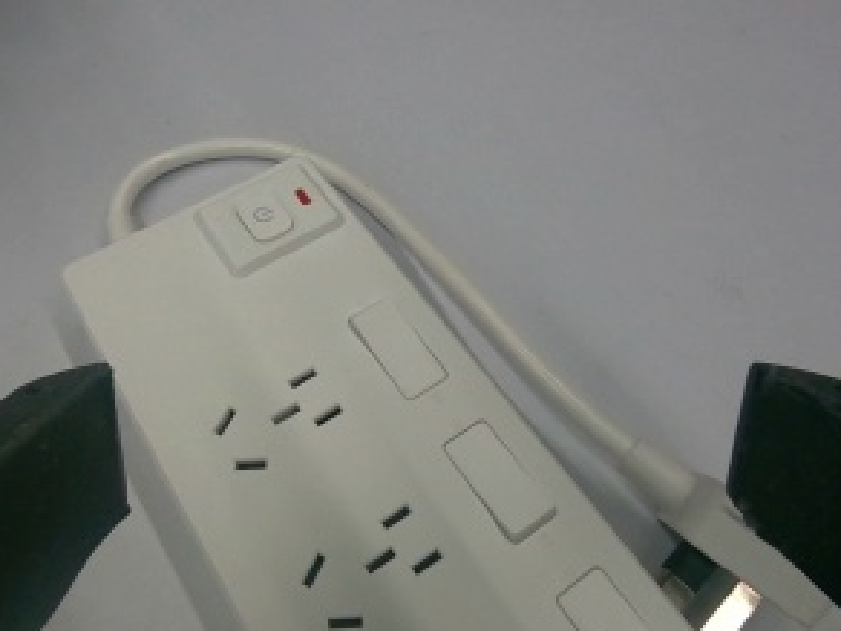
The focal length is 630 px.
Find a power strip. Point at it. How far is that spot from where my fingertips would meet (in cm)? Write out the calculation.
Where the fingertips would meet: pixel (414, 381), depth ~ 11.2 cm
Power strip: pixel (401, 557), depth ~ 14.5 cm
Ahead = object depth - fingertip depth = 14.5 - 11.2 = 3.3 cm
Right of the fingertips ~ 0.0 cm
Down from the fingertips ~ 4.3 cm
Total distance = sqrt(ahead**2 + right**2 + down**2) = sqrt(3.3**2 + 0.0**2 + 4.3**2) = 5.4 cm
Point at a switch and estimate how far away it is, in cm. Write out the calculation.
Location: (519, 508)
Opposite edges: (461, 436), (536, 528)
Apparent size = sqrt((536 - 461)**2 + (528 - 436)**2) = 119 px
Real size ~ 2.8 cm
Distance = focal length * real size / apparent size = 630 * 2.8 / 119 = 14.8 cm
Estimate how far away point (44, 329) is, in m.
0.198
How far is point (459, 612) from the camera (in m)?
0.140
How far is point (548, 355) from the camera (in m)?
0.197
